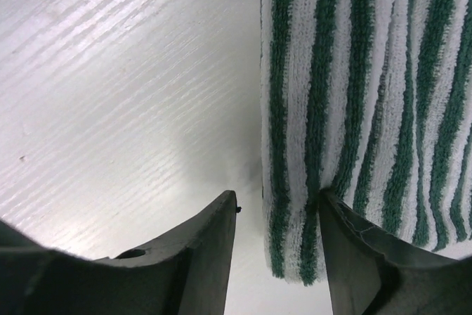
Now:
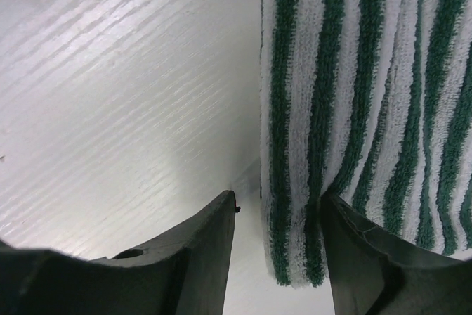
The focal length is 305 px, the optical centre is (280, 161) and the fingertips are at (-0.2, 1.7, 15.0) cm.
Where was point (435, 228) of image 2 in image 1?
[429, 225]
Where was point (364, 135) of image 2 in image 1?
[359, 137]
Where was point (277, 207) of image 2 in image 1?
[277, 206]
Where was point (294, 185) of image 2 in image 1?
[293, 186]
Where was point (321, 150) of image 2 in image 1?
[317, 153]
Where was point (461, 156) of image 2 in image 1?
[451, 156]
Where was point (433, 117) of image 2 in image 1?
[424, 121]
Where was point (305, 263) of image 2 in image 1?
[300, 263]
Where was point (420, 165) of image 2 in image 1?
[414, 166]
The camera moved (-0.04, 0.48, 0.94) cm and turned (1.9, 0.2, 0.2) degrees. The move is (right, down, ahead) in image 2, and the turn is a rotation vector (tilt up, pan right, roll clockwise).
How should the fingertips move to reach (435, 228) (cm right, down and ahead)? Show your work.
Same point in image 1: (429, 225)
Lens distortion: small
Corrected for the turn = (429, 225) rotated by (-1.9, -0.2, -0.2) degrees = (429, 235)
Shift in y = 235 - 228 = 7 px, too small to triangulate
Depth ≈ 15.2 cm
Right of the camera = (x - centre x) × depth / focal length = (435 - 280) × 15.2 / 305 = 7.7 cm
Down from the camera = (y - centre y) × depth / focal length = (228 - 161) × 15.2 / 305 = 3.3 cm
From the fingertips = (right, down, depth) - fingertips = (7.7, 3.3, 15.2) - (-0.2, 1.7, 15.0) = (7.9, 1.6, 0.2) cm
If I closed now, would that point be between the fingertips? no
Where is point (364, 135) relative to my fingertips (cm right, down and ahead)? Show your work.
Same point in image 1: (359, 137)
Lens distortion: small
Corrected for the turn = (359, 137) rotated by (-1.9, -0.2, -0.2) degrees = (358, 147)
Shift in y = 147 - 135 = 12 px
Pixels from centre = 147 - 161 = -14 px
Depth = (focal length × move down - pixels from centre × move ahead) / shift = (305 × 0.48 - (-14) × 0.94) / 12 = (146.4 - (-13.16)) / 12 = 159.56 / 12 = 13.3 cm
Right of the camera = (x - centre x) × depth / focal length = (364 - 280) × 13.3 / 305 = 3.7 cm
Down from the camera = (y - centre y) × depth / focal length = (135 - 161) × 13.3 / 305 = -1.1 cm
From the fingertips = (right, down, depth) - fingertips = (3.7, -1.1, 13.3) - (-0.2, 1.7, 15.0) = (3.9, -2.8, -1.7) cm
If I closed now, would that point be between the fingertips? no
